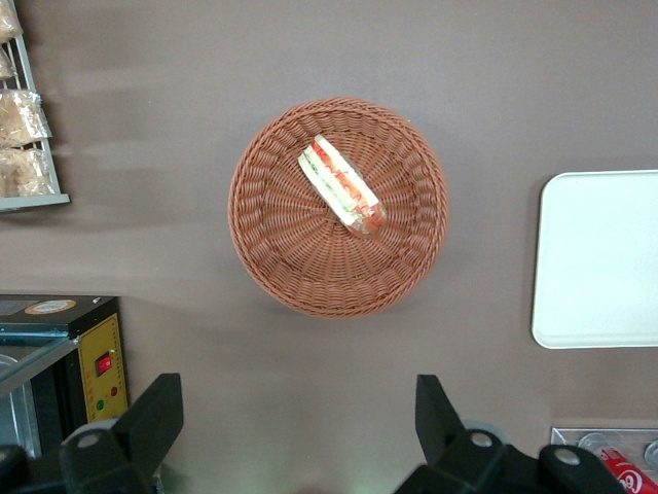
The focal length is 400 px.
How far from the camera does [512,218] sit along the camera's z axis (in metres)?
0.578

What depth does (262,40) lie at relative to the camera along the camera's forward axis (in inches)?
21.30

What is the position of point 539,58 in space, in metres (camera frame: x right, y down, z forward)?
(0.280, -0.262, 0.534)

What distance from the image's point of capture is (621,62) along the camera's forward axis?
0.532m

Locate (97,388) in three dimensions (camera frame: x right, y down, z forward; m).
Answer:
(-0.334, 0.194, 0.564)

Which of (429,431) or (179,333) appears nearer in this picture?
(429,431)

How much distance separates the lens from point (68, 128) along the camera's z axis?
57.3 cm

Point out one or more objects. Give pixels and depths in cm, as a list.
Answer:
- sandwich (342, 187): 47.2 cm
- basket (278, 257): 58.5 cm
- tray (601, 257): 58.3 cm

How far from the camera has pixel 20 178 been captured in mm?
550

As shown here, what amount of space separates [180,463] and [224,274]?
0.350 m

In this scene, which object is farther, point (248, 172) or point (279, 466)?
point (279, 466)

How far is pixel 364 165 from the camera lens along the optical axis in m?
0.550

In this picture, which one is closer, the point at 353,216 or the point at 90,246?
the point at 353,216

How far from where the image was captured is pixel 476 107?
21.62 inches

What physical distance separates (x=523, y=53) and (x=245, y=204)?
0.428m

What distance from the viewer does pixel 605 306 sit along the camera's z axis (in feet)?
1.961

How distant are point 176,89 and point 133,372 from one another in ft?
1.469

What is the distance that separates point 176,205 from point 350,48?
0.333 metres
